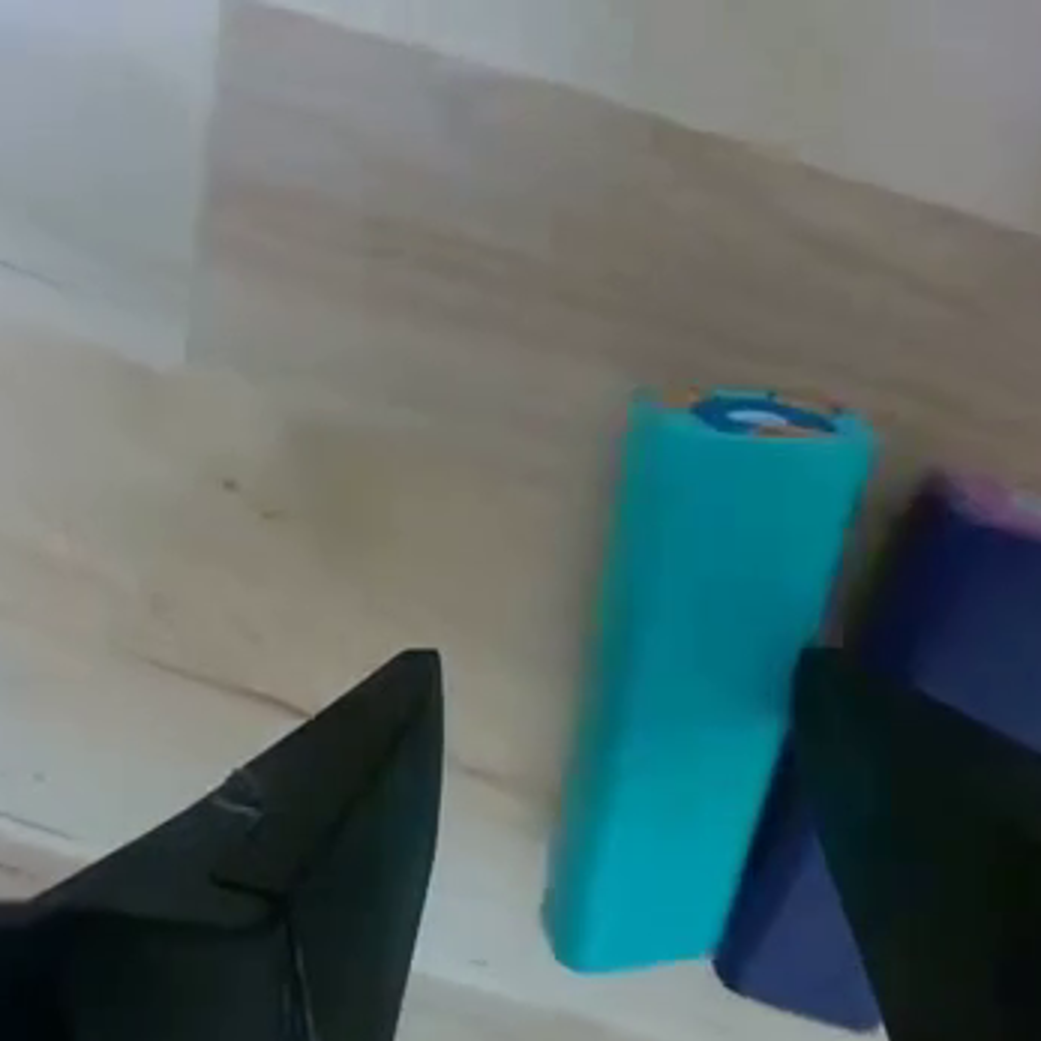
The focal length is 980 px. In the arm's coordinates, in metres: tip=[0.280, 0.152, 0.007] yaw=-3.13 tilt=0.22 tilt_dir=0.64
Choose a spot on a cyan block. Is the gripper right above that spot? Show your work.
Cyan block: at (691, 676)
Where the gripper would land: (645, 691)
Gap right in the image ~ 0.005 m
Gap up in the image ~ 0.002 m
Image right, in the arm's axes = (cos(yaw), sin(yaw)) = (cos(-3.13), sin(-3.13)) = (-1.000, -0.012)
Image up, in the arm's axes = (-sin(yaw), cos(yaw)) = (0.012, -1.000)
Move = gap right * image right + gap up * image up = 0.005 * (-1.000, -0.012) + 0.002 * (0.012, -1.000) = (-0.005, -0.002) m
Goal = tip + move = (0.280, 0.152) + (-0.005, -0.002) = (0.275, 0.150) m
Length of the move = sqrt((-0.005)**2 + (-0.002)**2) = 0.005 m
Lined up (within 0.02 m)? 0.005 < 0.02, so yes
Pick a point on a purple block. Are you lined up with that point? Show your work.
Purple block: at (982, 649)
Where the gripper would land: (645, 691)
Gap right in the image ~ 0.035 m
Gap up in the image ~ 0.007 m
Image right, in the arm's axes = (cos(yaw), sin(yaw)) = (cos(-3.13), sin(-3.13)) = (-1.000, -0.012)
Image up, in the arm's axes = (-sin(yaw), cos(yaw)) = (0.012, -1.000)
Move = gap right * image right + gap up * image up = 0.035 * (-1.000, -0.012) + 0.007 * (0.012, -1.000) = (-0.035, -0.007) m
Goal = tip + move = (0.280, 0.152) + (-0.035, -0.007) = (0.245, 0.145) m
Length of the move = sqrt((-0.035)**2 + (-0.007)**2) = 0.036 m
Lined up (within 0.02 m)? 0.036 >= 0.02, so no
